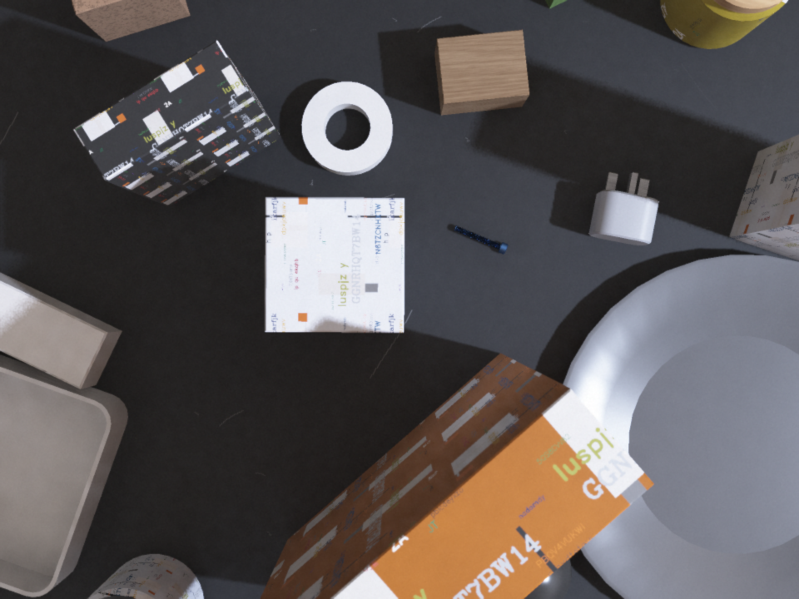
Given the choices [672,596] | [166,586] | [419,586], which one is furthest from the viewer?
[672,596]

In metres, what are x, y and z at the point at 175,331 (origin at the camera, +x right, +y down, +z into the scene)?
(-0.156, 0.022, 0.755)

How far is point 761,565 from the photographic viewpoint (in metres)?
0.748

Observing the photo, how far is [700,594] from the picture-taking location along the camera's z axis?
2.431ft

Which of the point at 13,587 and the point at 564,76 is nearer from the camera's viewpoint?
the point at 13,587

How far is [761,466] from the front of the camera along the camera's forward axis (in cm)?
75.1

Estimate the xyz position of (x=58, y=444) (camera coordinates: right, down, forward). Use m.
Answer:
(-0.236, 0.101, 0.752)

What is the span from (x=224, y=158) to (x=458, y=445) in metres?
0.278

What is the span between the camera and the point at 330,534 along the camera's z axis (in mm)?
613

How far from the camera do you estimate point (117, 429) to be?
73.2 centimetres

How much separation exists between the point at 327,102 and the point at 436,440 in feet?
0.837

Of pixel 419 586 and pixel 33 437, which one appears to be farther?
pixel 33 437

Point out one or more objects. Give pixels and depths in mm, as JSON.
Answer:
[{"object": "plug", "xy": [624, 212], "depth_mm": 717}]

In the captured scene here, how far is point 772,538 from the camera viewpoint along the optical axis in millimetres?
750

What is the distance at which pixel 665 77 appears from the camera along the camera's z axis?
755 millimetres

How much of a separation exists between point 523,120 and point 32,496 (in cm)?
43.0

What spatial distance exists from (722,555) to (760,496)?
49 millimetres

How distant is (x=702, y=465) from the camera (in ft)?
2.462
